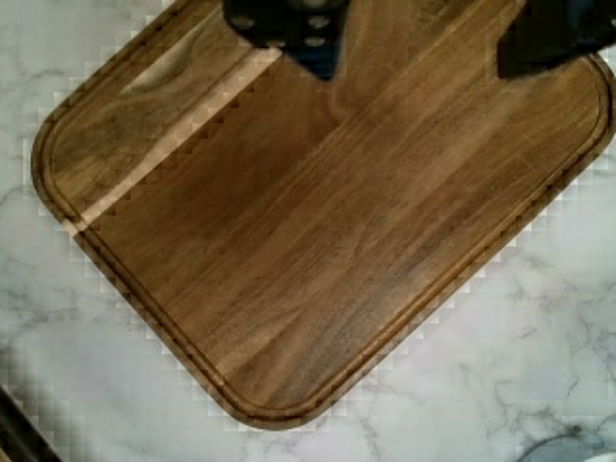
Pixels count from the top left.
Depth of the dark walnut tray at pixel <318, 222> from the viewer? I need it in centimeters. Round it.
approximately 45 centimeters
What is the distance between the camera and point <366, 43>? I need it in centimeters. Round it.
approximately 47 centimeters
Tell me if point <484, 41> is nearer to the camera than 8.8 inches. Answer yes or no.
no
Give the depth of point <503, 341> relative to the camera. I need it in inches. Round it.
approximately 18 inches
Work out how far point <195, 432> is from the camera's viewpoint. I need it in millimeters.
approximately 448 millimeters
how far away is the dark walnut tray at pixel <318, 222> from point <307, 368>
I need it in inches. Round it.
approximately 4 inches
